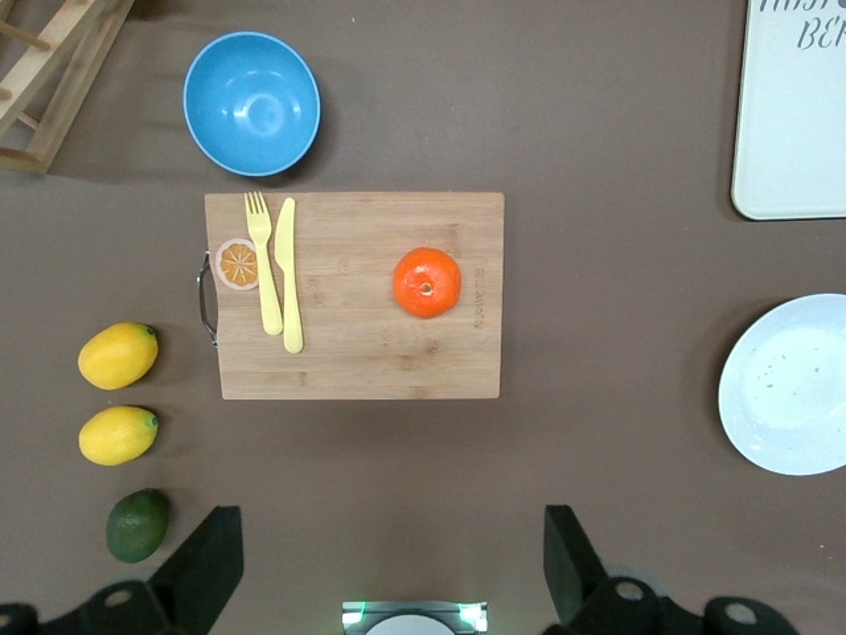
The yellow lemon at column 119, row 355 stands 59 millimetres high.
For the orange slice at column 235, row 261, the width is 47 millimetres.
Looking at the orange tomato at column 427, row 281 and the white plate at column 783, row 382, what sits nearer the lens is the orange tomato.
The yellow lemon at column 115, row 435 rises 59 millimetres from the tabletop.
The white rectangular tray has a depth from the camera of 568 millimetres.
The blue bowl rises 48 millimetres from the tabletop.
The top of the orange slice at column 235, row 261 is 18 millimetres above the tabletop.
